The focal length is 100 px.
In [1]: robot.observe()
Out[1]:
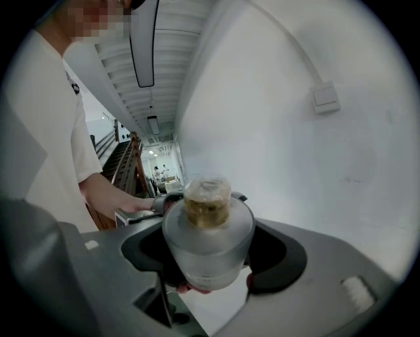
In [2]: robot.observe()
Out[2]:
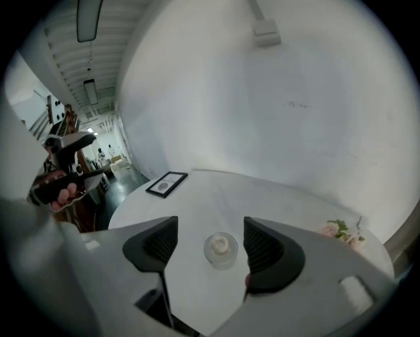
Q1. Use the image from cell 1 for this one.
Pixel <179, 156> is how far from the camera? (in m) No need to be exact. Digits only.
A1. 3.3

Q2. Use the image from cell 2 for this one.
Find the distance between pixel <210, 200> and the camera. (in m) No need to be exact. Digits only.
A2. 0.4

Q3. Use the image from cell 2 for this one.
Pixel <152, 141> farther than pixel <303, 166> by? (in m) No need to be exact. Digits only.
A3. 0.8

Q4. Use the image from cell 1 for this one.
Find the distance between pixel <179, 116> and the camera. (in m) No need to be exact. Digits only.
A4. 2.0

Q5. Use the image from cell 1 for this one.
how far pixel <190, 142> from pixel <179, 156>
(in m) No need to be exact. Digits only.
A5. 1.8

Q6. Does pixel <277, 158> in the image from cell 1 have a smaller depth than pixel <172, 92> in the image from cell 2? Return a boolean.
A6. true

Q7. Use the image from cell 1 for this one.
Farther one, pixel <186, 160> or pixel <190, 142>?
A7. pixel <186, 160>

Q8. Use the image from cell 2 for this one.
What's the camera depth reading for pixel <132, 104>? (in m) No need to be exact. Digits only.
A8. 1.1

